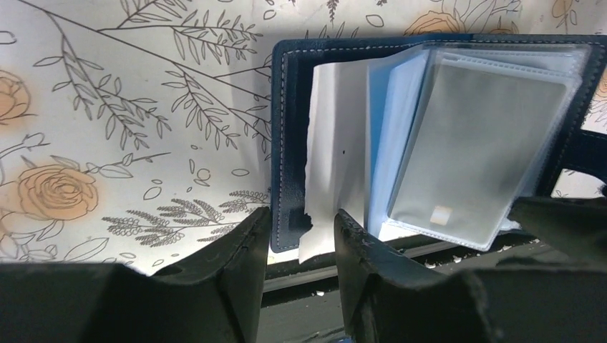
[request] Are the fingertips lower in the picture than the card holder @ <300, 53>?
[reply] Yes.
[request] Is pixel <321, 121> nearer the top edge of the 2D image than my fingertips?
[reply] Yes.
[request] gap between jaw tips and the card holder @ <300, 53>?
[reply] Something like 3 in.
